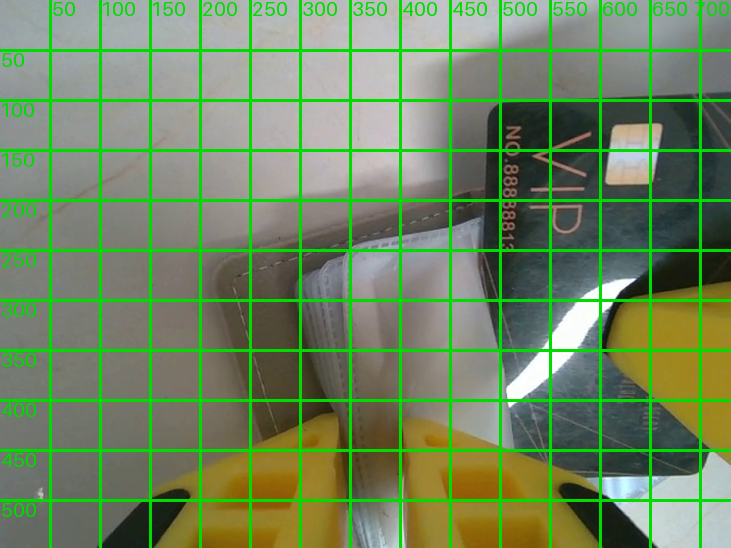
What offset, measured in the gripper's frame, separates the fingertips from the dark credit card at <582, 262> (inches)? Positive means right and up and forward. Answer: (1.6, 1.4, 0.5)
